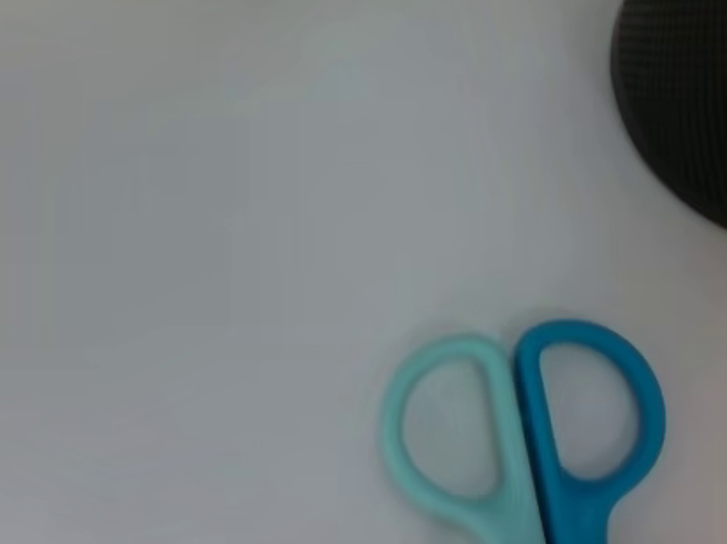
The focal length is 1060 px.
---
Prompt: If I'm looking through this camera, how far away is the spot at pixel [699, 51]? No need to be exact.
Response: Approx. 18 cm.

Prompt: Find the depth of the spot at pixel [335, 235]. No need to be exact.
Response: Approx. 21 cm.

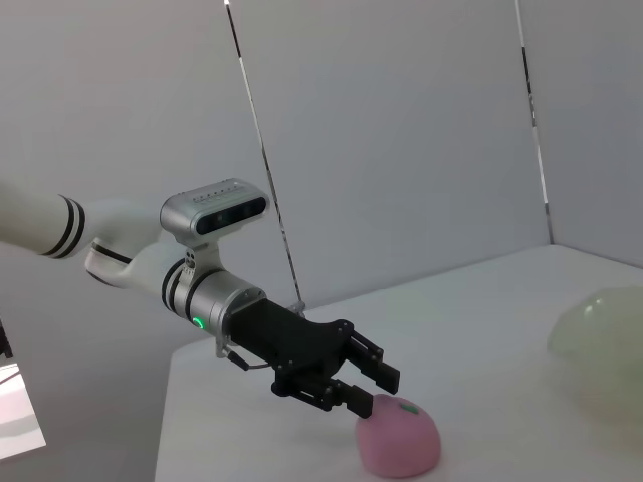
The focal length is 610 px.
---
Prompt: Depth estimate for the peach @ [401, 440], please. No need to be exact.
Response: Approx. 44 cm.

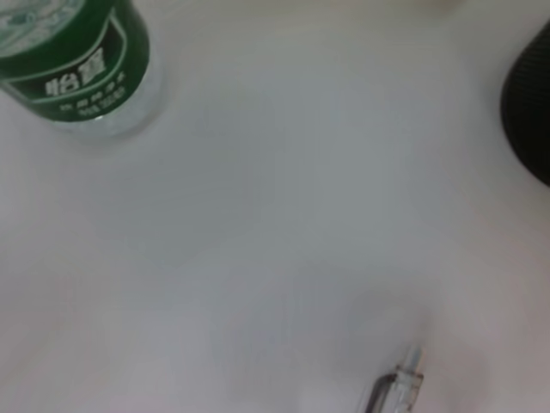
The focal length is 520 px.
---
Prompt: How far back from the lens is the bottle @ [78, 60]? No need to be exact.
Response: Approx. 17 cm.

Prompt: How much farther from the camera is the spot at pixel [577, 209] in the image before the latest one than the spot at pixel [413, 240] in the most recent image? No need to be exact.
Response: 64 cm.

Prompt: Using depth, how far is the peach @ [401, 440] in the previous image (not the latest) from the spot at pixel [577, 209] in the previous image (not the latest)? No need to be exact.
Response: Approx. 54 cm.

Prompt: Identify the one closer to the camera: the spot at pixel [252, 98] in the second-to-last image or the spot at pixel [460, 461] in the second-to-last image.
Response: The spot at pixel [460, 461] in the second-to-last image.

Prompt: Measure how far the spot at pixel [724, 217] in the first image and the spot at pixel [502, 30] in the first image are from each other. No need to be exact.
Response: Approx. 6 cm.

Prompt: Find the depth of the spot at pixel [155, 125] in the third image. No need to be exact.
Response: Approx. 23 cm.

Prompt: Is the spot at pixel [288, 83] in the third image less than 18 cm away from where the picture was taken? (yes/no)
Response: No.

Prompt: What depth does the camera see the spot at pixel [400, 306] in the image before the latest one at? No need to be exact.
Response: Approx. 80 cm.

